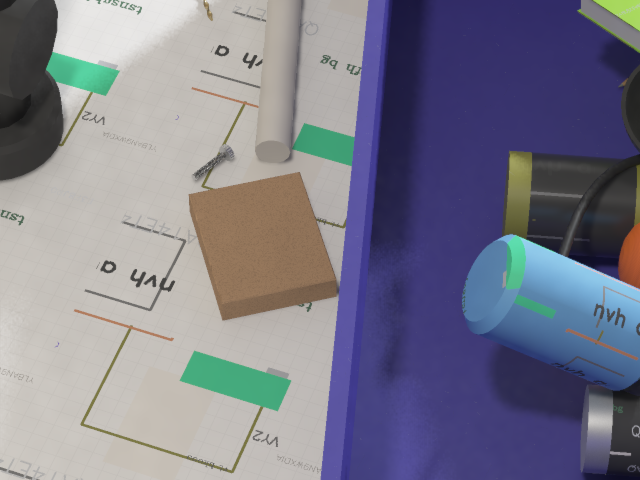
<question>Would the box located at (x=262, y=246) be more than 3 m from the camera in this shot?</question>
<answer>no</answer>
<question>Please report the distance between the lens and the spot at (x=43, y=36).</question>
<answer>1.61 m</answer>
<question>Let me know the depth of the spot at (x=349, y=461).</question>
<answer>1.49 m</answer>
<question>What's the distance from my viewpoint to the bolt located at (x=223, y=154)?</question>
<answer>1.67 m</answer>
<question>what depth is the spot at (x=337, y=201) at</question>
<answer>1.66 m</answer>
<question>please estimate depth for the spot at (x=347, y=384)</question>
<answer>1.36 m</answer>
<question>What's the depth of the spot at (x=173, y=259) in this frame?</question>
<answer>1.62 m</answer>
